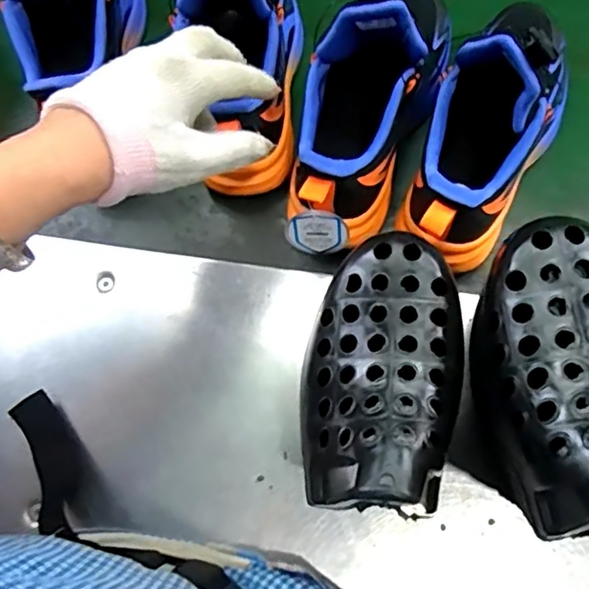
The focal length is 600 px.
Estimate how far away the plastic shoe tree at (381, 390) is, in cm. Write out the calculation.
Edges: (392, 232), (373, 506)
Physical span ≈ 14.0 cm
Apparent span = √((392 - 373)² + (506 - 232)²) = 275 px
Depth = focal length · physical span / apparent span = 600 · 14.0 / 275 = 30.5 cm
